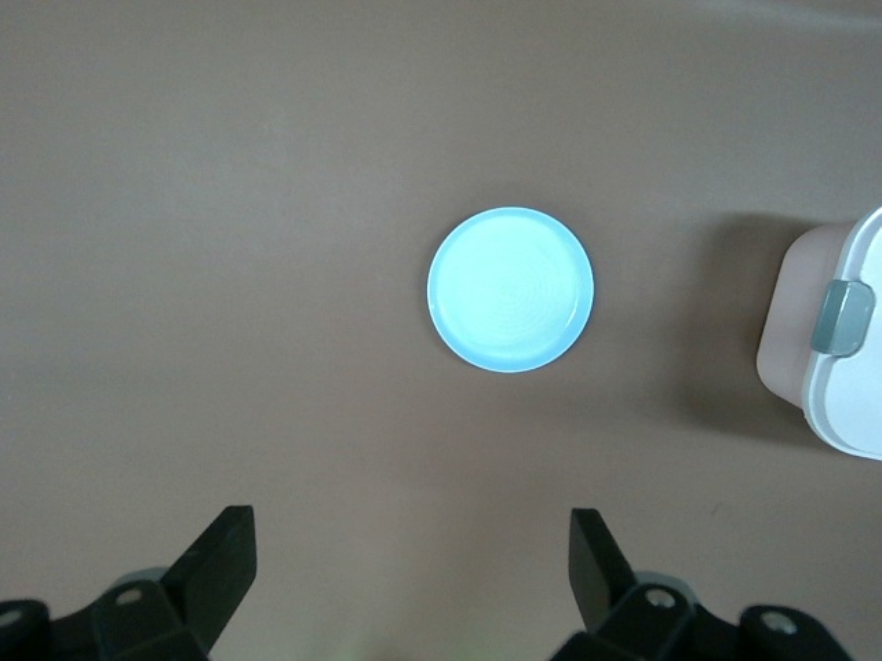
[request] Can I get the width of the blue plate? No need to be exact.
[reply] Best guess: 0.19 metres.
[request] Who's farther from the camera here, the blue plate or the box?
[reply] The blue plate is the farther one.
[request] Give the 3D distance separating the box at (x=855, y=400) and the blue plate at (x=509, y=289). No need to be exact.
[reply] It comes to 0.34 metres.
